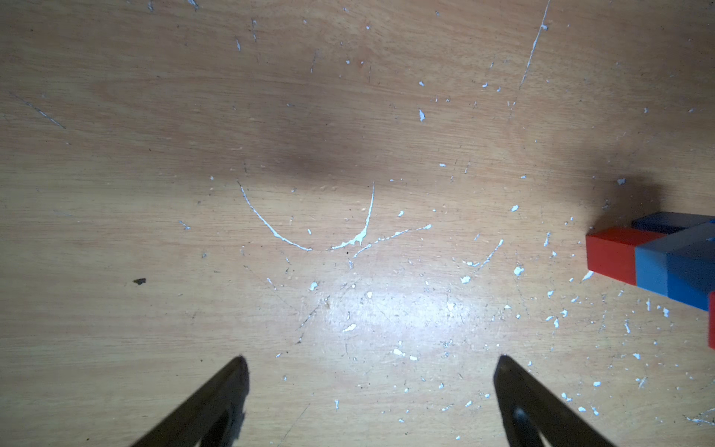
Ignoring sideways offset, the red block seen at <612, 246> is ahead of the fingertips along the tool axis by 12.1cm.
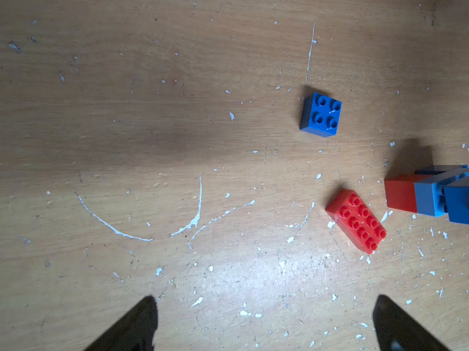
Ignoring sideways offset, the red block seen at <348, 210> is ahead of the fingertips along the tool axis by 13.0cm.
